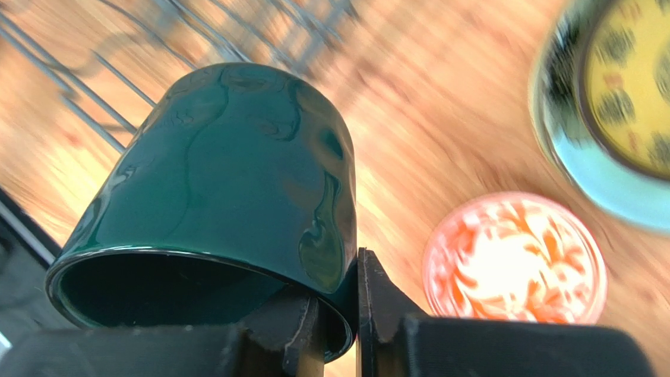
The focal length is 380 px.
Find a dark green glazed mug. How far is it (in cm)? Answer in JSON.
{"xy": [218, 223], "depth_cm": 9.2}
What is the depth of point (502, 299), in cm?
29.9
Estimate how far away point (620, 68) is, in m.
0.25
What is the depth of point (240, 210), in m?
0.10
